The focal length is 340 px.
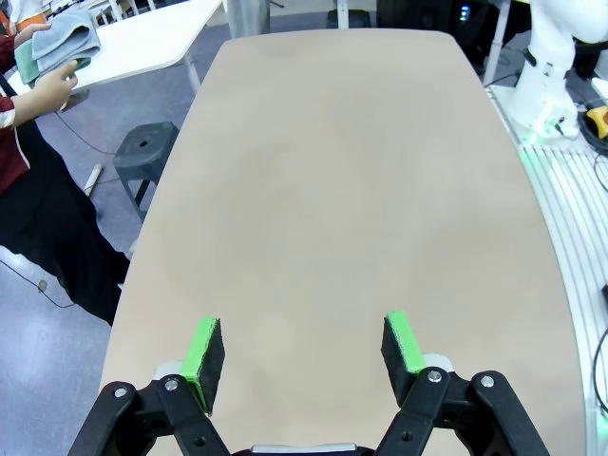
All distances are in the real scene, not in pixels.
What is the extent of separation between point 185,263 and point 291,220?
153 mm

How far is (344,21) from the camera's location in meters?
1.523

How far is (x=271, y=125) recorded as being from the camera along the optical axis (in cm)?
57.7

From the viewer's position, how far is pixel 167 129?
1361 millimetres

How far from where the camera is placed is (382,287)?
39.7cm

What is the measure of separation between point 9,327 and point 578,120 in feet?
8.696

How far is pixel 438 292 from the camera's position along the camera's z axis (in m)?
0.384

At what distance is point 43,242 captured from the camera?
690 millimetres

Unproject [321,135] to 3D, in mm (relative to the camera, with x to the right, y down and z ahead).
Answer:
(32, -164, 549)

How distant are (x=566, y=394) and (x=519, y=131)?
0.634 metres

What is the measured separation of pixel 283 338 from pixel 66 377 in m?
1.468

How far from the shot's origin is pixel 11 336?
1363 mm

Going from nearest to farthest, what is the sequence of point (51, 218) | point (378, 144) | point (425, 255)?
1. point (425, 255)
2. point (378, 144)
3. point (51, 218)

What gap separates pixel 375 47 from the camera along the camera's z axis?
0.707 meters

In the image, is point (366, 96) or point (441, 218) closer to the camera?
point (441, 218)

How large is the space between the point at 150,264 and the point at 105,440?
0.414 metres

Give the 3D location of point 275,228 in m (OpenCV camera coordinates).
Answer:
(-0.034, -0.009, 0.458)

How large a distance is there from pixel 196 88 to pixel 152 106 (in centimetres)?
133.6

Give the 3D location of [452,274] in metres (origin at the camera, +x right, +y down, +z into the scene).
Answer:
(0.185, 0.047, 0.394)

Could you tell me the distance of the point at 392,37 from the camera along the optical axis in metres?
0.729

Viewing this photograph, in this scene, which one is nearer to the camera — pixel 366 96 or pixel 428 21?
pixel 366 96

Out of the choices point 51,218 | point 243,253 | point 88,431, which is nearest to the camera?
point 88,431

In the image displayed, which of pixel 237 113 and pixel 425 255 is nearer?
pixel 425 255
